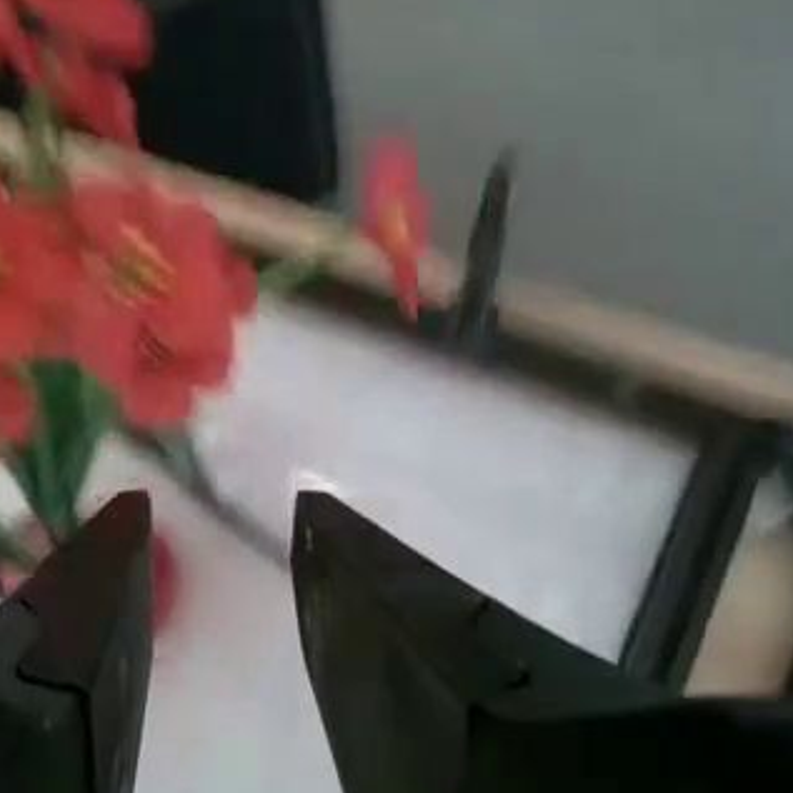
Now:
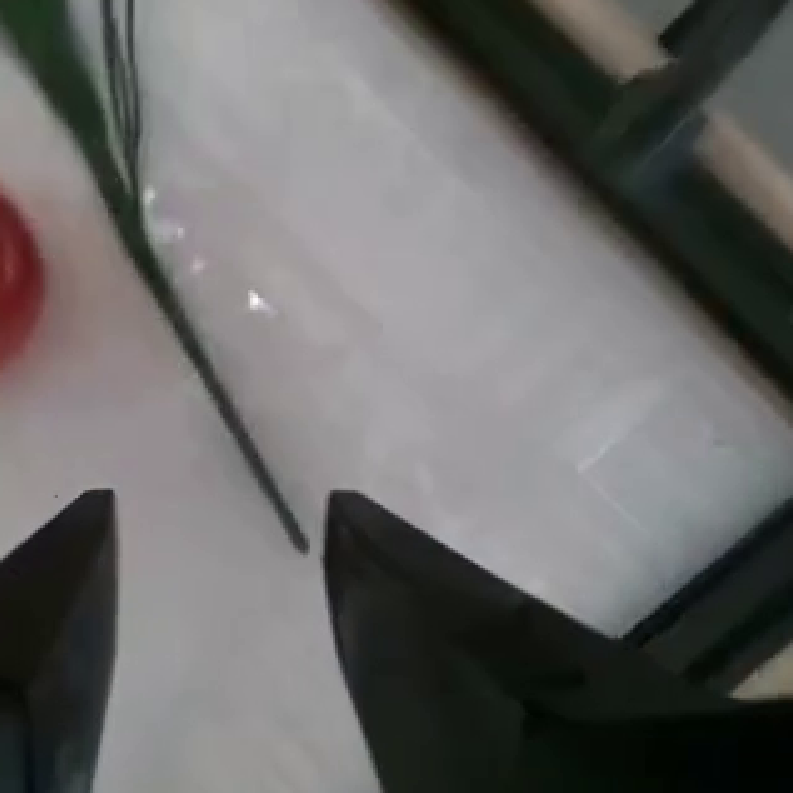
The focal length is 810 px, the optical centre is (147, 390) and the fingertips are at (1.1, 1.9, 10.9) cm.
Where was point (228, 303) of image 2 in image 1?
[281, 509]
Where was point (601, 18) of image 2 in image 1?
[434, 274]
